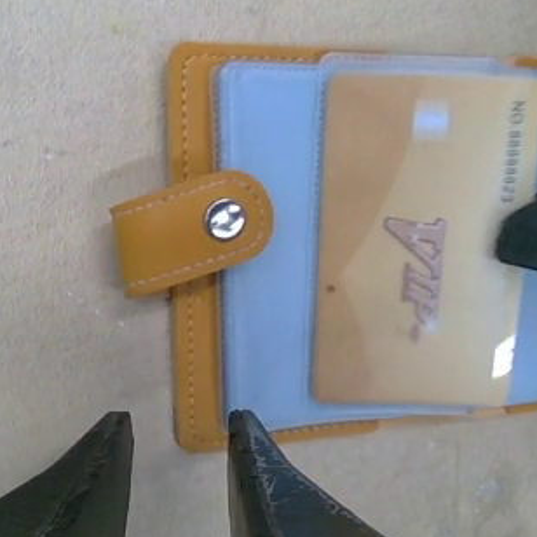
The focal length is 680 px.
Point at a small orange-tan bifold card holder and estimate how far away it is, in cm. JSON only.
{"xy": [318, 237], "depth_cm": 17.7}
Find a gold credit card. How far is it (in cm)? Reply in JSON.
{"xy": [429, 154], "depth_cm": 17.4}
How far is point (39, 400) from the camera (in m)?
0.168
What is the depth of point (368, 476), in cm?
19.8
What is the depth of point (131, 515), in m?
0.179
